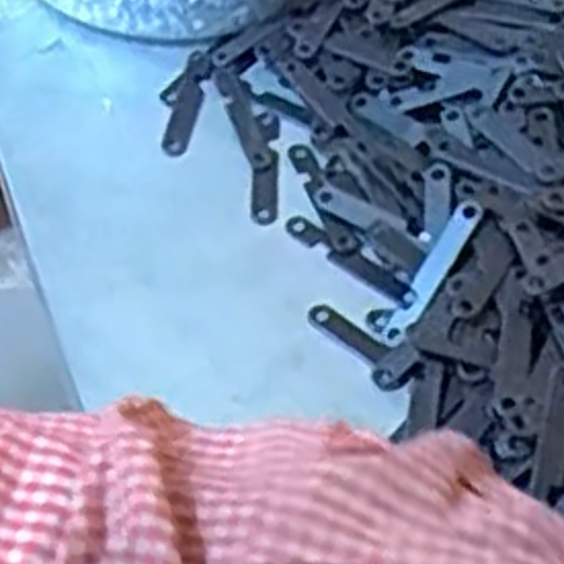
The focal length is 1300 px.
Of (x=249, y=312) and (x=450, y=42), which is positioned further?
(x=450, y=42)

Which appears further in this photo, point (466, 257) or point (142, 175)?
point (142, 175)

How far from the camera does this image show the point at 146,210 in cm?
43.6

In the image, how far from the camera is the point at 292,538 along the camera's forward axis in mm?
264

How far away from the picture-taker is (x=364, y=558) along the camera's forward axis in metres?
0.261

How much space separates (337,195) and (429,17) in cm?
8.3

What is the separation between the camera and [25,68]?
1.580 ft

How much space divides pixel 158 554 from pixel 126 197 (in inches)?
7.69

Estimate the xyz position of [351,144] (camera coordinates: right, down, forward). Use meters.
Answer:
(0.024, -0.048, 0.453)

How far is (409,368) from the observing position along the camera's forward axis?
393 millimetres

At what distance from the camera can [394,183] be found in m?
0.439

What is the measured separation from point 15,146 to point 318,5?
12.5 cm

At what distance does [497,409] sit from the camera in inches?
14.77

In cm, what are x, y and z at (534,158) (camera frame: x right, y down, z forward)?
(8.2, -4.0, 42.9)

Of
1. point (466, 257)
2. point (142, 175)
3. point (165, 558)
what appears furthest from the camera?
point (142, 175)

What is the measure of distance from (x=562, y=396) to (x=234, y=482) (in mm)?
118

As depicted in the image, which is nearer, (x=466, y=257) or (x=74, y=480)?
(x=74, y=480)

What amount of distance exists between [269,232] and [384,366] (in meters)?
0.067

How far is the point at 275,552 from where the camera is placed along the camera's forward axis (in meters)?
0.262

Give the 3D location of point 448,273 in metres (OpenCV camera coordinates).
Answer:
(0.051, -0.003, 0.404)

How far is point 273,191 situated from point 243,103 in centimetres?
4.4

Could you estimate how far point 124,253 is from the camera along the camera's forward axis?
0.423m

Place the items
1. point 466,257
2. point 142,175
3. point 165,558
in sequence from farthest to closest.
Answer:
point 142,175
point 466,257
point 165,558
